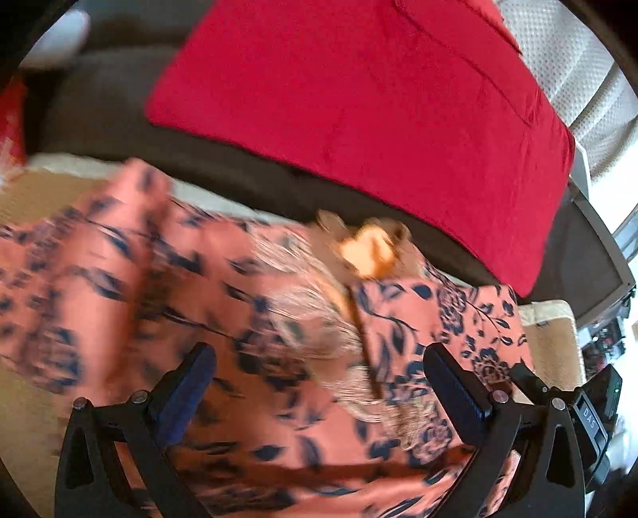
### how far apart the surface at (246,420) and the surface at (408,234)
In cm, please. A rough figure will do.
Just about 25 centimeters.

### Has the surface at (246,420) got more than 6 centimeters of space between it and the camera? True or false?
True.

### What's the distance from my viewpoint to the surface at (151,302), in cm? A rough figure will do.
Looks like 14 centimeters.

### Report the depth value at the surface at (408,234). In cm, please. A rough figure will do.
Roughly 27 centimeters from the viewpoint.

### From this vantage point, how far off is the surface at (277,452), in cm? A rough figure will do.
That's 13 centimeters.

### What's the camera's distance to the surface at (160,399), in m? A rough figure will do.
It's 0.06 meters away.

